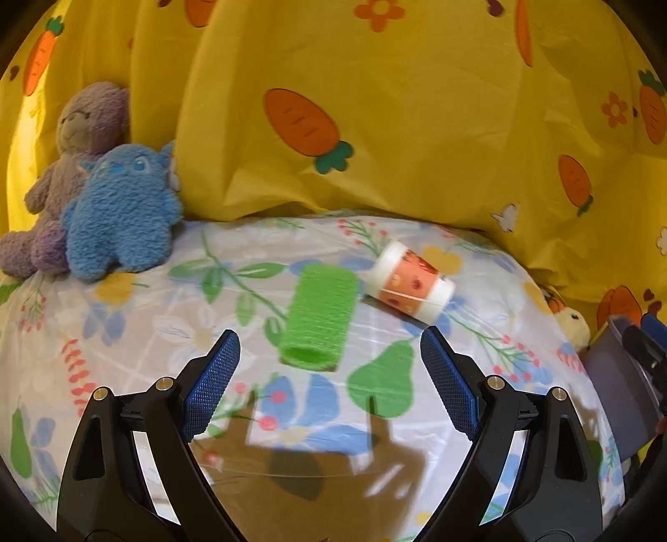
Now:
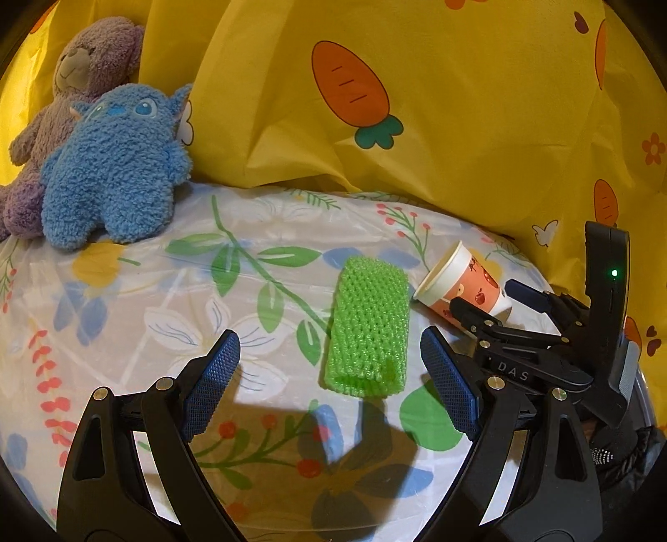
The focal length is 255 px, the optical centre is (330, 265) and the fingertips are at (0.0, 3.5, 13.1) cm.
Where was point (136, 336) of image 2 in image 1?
[147, 336]
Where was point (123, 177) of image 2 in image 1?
[130, 222]
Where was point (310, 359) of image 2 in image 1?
[274, 343]
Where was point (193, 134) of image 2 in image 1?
[181, 182]
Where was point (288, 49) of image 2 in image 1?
[240, 106]
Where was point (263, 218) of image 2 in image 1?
[241, 244]
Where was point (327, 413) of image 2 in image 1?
[285, 382]
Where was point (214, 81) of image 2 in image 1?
[188, 140]
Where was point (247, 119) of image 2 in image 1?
[217, 167]
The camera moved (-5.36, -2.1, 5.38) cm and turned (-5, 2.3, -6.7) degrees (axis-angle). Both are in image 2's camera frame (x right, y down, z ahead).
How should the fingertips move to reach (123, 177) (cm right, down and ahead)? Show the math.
Match in image 1: (130, 222)
Lens distortion: too large to triangulate
Estimated depth ≈ 16.9 cm
Right of the camera ≈ -19.5 cm
Down from the camera ≈ -8.3 cm
Offset = (right, down, depth) - fingertips = (-19.5, -8.3, 16.9) - (0.0, 3.5, 13.1) = (-19.5, -11.8, 3.8) cm
Between the fingers? no
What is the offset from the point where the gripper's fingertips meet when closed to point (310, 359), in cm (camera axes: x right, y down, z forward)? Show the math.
Match in image 1: (274, 343)
Lens distortion: too large to triangulate
Estimated depth ≈ 16.9 cm
Right of the camera ≈ -1.4 cm
Down from the camera ≈ 6.5 cm
Offset = (right, down, depth) - fingertips = (-1.4, 6.5, 16.9) - (0.0, 3.5, 13.1) = (-1.4, 3.0, 3.8) cm
Between the fingers? no
